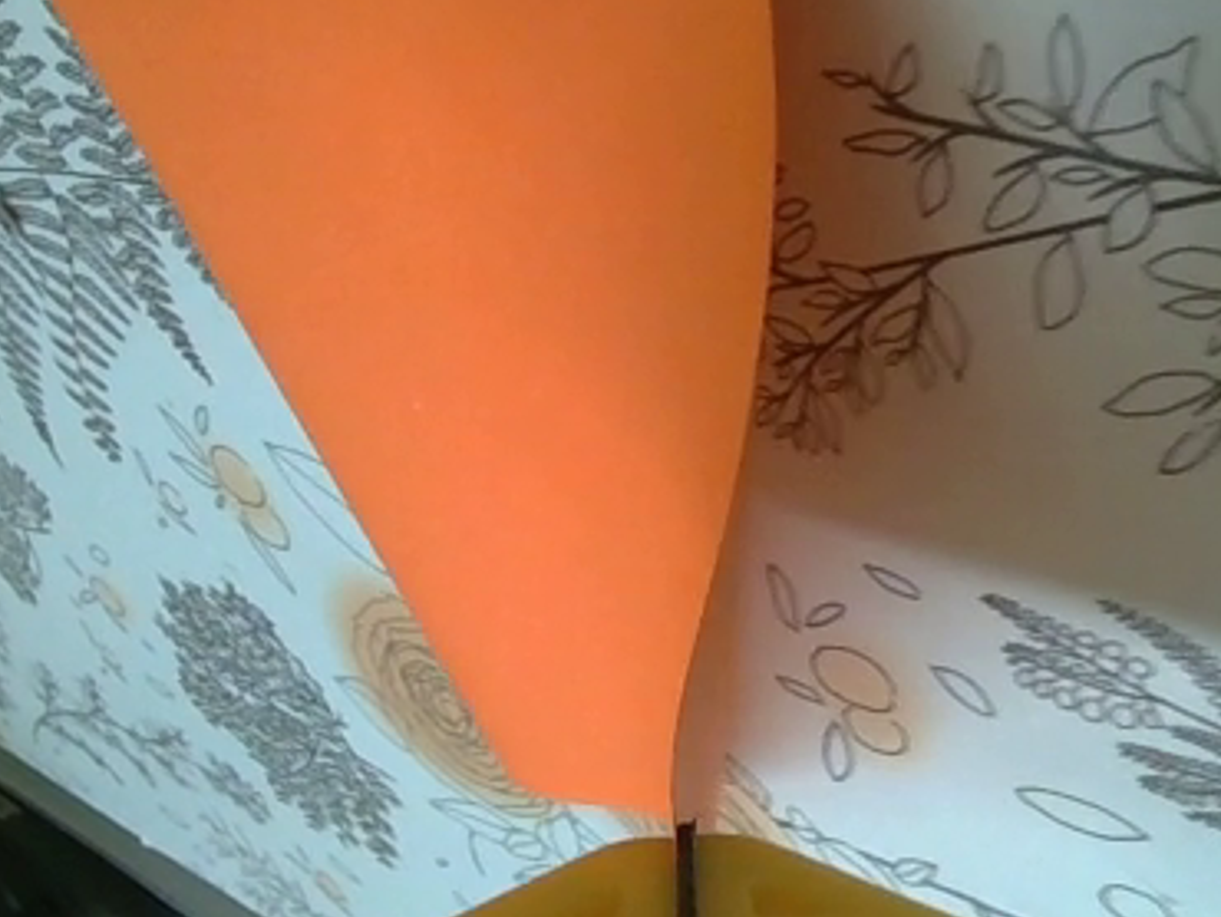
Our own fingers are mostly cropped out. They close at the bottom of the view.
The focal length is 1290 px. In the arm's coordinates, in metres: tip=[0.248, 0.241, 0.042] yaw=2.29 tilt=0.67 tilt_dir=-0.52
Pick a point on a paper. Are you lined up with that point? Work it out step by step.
Paper: pixel (427, 176)
Going straight down, the gripper lands at: (904, 628)
Error right in the image ~ -0.043 m
Error up in the image ~ 0.036 m
Image right, in the arm's axes = (cos(yaw), sin(yaw)) = (cos(2.29), sin(2.29)) = (-0.659, 0.752)
Image up, in the arm's axes = (-sin(yaw), cos(yaw)) = (-0.752, -0.659)
Move = error right * image right + error up * image up = -0.043 * (-0.659, 0.752) + 0.036 * (-0.752, -0.659) = (0.001, -0.056) m
New position = tip + move = (0.248, 0.241) + (0.001, -0.056) = (0.249, 0.185) m
Distance to move = sqrt(0.001**2 + (-0.056)**2) = 0.056 m
Lined up (within 0.02 m)? 0.056 >= 0.02, so no
